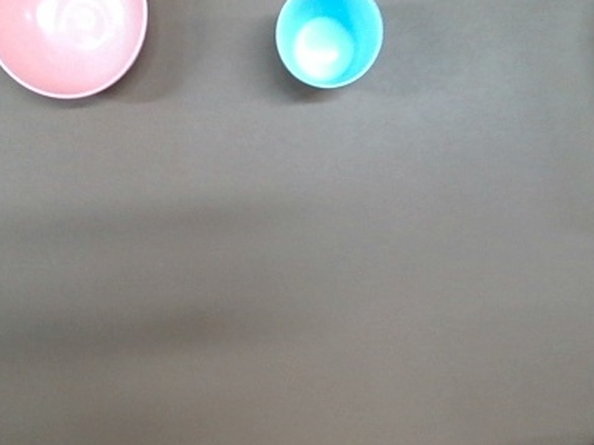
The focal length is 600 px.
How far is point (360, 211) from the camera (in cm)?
53.9
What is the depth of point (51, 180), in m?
0.55
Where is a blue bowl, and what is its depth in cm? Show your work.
Pixel: (331, 25)
Opposite edges: (276, 33), (382, 33)
Span in pixels = 382 - 276 = 106 px
True span ~ 8.2 cm
Distance = focal length * true span / span in pixels = 600 * 8.2 / 106 = 46.4 cm
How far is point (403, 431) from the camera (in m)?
0.58
